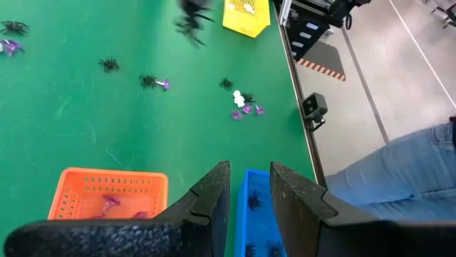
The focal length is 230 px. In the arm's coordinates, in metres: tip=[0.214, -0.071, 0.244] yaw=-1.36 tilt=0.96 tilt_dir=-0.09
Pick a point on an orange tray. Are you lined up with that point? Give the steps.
Orange tray: pixel (107, 193)
Going straight down, the gripper lands at: (165, 236)
Gap right in the image: about -0.081 m
Gap up in the image: about 0.045 m
Image right, in the arm's axes = (cos(yaw), sin(yaw)) = (cos(-1.36), sin(-1.36)) = (0.209, -0.978)
Image up, in the arm's axes = (-sin(yaw), cos(yaw)) = (0.978, 0.209)
Move = gap right * image right + gap up * image up = -0.081 * (0.209, -0.978) + 0.045 * (0.978, 0.209) = (0.027, 0.089) m
Goal = tip + move = (0.214, -0.071) + (0.027, 0.089) = (0.241, 0.018) m
Length of the move = sqrt(0.027^2 + 0.089^2) = 0.093 m
Lined up (within 0.02 m)? 0.093 >= 0.02, so no
